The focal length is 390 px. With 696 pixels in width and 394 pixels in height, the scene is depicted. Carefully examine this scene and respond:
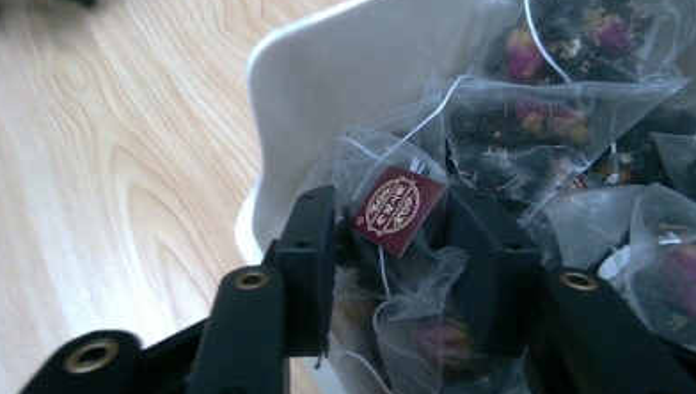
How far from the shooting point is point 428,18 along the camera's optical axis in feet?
0.355

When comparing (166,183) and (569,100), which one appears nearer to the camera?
(569,100)

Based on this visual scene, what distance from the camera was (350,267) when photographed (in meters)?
0.092

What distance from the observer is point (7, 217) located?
18.7 cm

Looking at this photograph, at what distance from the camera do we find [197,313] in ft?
0.549

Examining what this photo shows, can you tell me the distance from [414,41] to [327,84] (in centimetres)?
2.9

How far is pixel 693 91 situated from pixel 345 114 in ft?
0.310

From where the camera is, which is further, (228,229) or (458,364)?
(228,229)

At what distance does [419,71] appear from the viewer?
0.397 ft

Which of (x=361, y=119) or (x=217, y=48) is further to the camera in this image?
(x=217, y=48)

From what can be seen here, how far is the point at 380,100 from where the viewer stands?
0.120 meters

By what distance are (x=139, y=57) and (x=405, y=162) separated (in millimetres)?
216

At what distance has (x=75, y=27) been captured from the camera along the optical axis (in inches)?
9.98

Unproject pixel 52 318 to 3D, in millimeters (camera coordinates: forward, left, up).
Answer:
(165, 126, -52)

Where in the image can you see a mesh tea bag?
[403,283]

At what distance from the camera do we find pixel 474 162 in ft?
0.366

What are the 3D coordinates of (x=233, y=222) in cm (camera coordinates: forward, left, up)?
(18.9, 5.6, -1.3)

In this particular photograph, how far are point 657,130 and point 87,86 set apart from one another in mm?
273

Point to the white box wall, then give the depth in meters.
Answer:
(350,77), 0.108 meters
